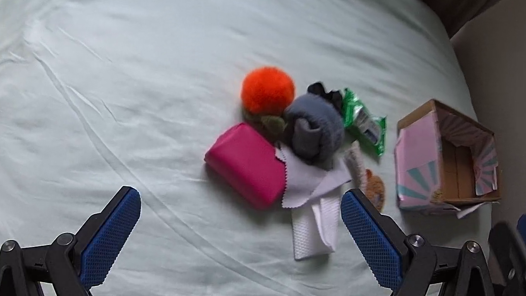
Any idea how wide the orange pompom @ (268, 90) is (mm)? Reply in plain English.
Answer:
The orange pompom @ (268, 90) has a width of 70 mm.
